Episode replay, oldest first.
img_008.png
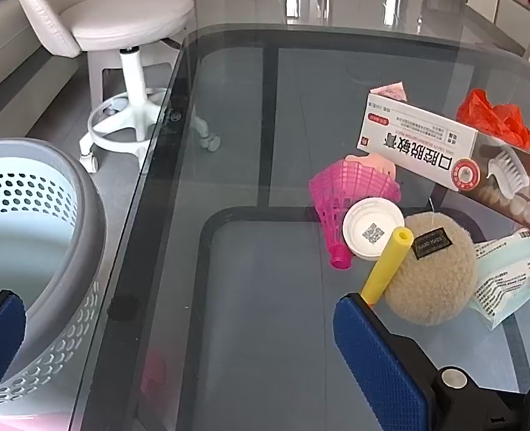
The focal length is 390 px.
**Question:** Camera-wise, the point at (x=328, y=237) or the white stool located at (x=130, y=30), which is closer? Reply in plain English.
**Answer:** Comparing how far the point at (x=328, y=237) and the white stool located at (x=130, y=30) are from the camera, the nearer is the point at (x=328, y=237).

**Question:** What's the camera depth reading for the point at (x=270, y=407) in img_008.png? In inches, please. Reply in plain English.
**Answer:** From the lens, the point at (x=270, y=407) in img_008.png is about 8.1 inches away.

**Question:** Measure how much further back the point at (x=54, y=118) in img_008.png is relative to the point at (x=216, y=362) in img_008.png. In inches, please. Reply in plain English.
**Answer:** The offset in depth of the point at (x=54, y=118) in img_008.png relative to the point at (x=216, y=362) in img_008.png is 35.6 inches.

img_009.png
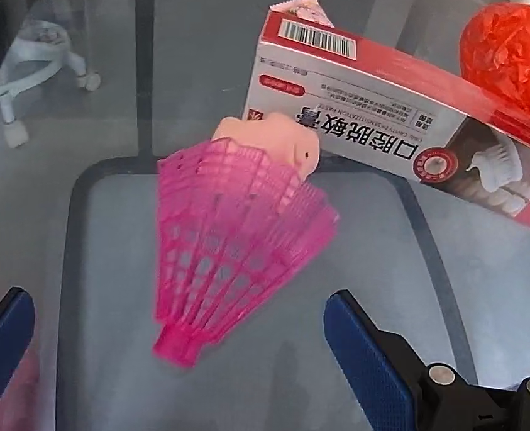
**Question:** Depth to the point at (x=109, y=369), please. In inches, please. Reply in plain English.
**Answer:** Measured from the camera, the point at (x=109, y=369) is 4.9 inches away.

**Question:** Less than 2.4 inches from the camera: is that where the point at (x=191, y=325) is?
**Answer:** no

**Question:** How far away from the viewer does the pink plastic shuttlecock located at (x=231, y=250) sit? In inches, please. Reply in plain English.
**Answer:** The pink plastic shuttlecock located at (x=231, y=250) lies at roughly 4.6 inches from the camera.

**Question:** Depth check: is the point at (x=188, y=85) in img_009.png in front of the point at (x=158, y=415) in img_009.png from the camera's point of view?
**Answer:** no

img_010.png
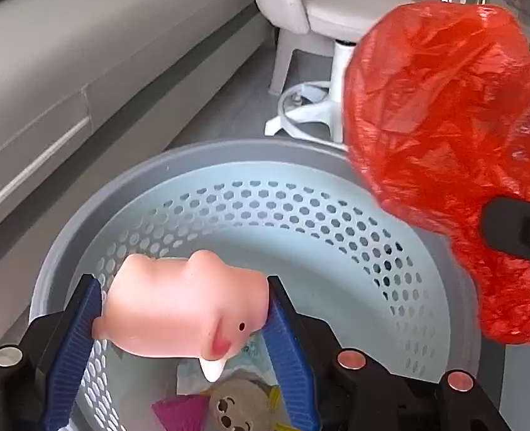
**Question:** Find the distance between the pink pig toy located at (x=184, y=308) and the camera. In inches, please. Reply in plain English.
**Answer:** The photo places the pink pig toy located at (x=184, y=308) at a depth of 3.8 inches.

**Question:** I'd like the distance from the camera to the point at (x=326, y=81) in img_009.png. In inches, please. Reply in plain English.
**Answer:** The depth of the point at (x=326, y=81) in img_009.png is 6.4 inches.

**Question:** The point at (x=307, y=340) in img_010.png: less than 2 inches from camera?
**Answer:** no

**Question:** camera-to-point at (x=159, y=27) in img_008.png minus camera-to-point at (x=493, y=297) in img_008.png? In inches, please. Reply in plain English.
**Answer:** Relative to the point at (x=493, y=297) in img_008.png, the point at (x=159, y=27) in img_008.png is further back by 18.6 inches.

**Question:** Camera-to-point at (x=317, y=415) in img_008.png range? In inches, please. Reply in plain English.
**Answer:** From the lens, the point at (x=317, y=415) in img_008.png is about 8.1 inches away.

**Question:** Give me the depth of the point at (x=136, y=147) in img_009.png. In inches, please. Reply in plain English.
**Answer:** From the lens, the point at (x=136, y=147) in img_009.png is about 7.3 inches away.

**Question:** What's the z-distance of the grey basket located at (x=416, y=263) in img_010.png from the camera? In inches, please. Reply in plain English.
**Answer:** The grey basket located at (x=416, y=263) in img_010.png has a depth from the camera of 10.2 inches.

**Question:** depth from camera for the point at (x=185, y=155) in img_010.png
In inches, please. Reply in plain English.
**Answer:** In camera coordinates, the point at (x=185, y=155) in img_010.png has a depth of 10.9 inches.

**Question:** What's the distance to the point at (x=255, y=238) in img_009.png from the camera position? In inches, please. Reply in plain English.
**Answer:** In camera coordinates, the point at (x=255, y=238) in img_009.png has a depth of 4.7 inches.

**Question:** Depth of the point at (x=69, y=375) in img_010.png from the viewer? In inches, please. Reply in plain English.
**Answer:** The camera sees the point at (x=69, y=375) in img_010.png at a depth of 2.9 inches.

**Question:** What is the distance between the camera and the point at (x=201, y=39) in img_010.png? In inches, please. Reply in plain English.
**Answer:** The z-distance from the camera to the point at (x=201, y=39) in img_010.png is 27.0 inches.

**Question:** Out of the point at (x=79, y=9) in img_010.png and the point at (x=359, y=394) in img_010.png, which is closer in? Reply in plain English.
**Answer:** Comparing the point at (x=79, y=9) in img_010.png and the point at (x=359, y=394) in img_010.png, the smaller distance from the camera belongs to the point at (x=359, y=394) in img_010.png.

